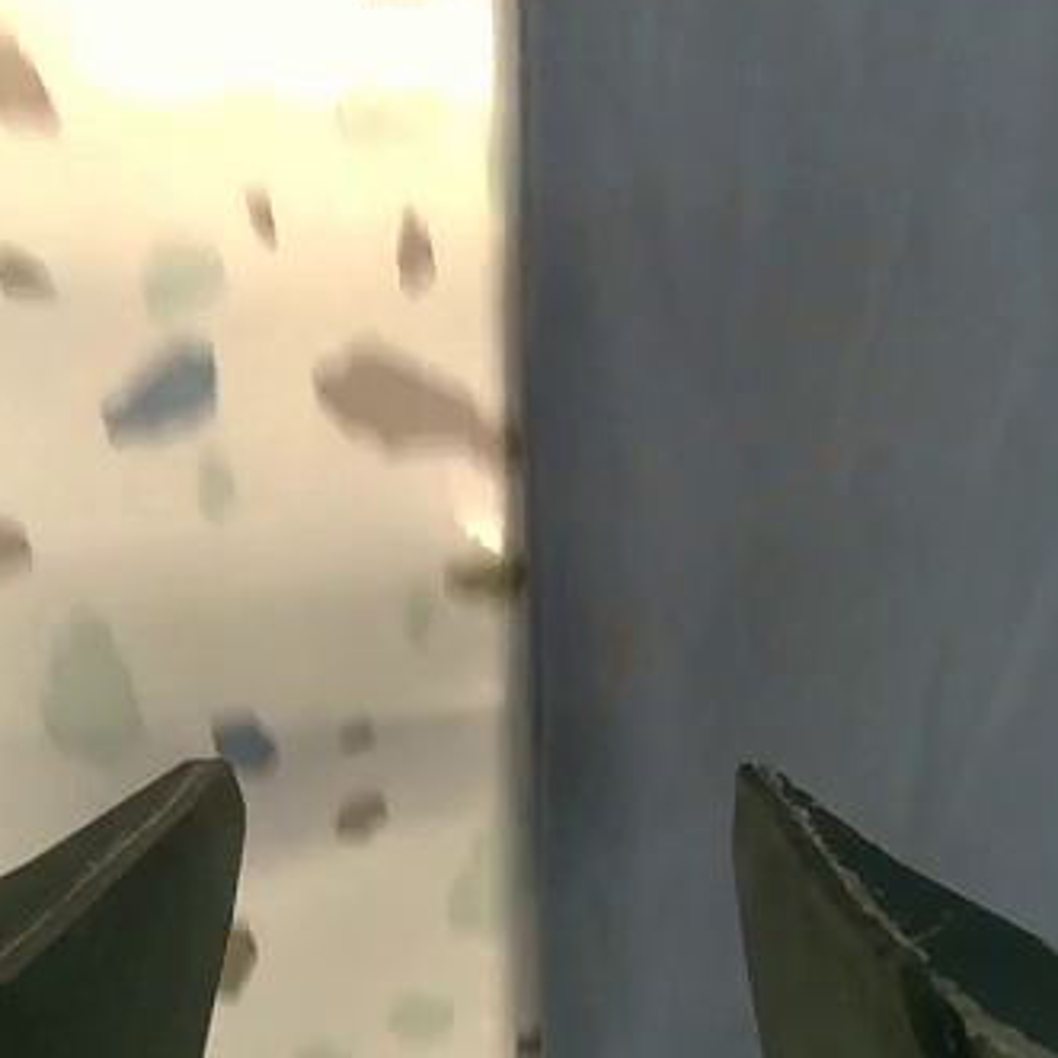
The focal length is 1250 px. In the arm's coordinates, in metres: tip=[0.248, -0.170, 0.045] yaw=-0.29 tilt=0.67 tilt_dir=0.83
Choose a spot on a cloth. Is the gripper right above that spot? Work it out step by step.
Cloth: pixel (1037, 250)
Spot straight below the gripper: (412, 696)
Gap right in the picture: about 0.102 m
Gap up in the picture: about 0.063 m
Picture right, in the arm's axes = (cos(yaw), sin(yaw)) = (cos(-0.29), sin(-0.29)) = (0.958, -0.286)
Picture up, in the arm's axes = (-sin(yaw), cos(yaw)) = (0.286, 0.958)
Move = gap right * picture right + gap up * picture up = 0.102 * (0.958, -0.286) + 0.063 * (0.286, 0.958) = (0.116, 0.031) m
New position = tip + move = (0.248, -0.170) + (0.116, 0.031) = (0.364, -0.139) m
Distance to move = sqrt(0.116^2 + 0.031^2) = 0.120 m
Lined up (within 0.02 m)? 0.120 >= 0.02, so no
